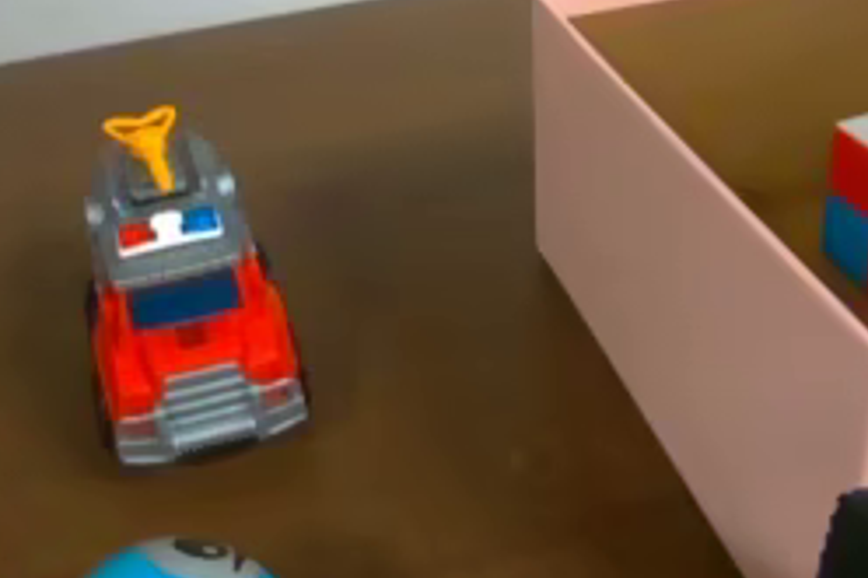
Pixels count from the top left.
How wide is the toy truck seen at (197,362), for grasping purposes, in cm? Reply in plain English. The toy truck seen at (197,362) is roughly 5.7 cm across.
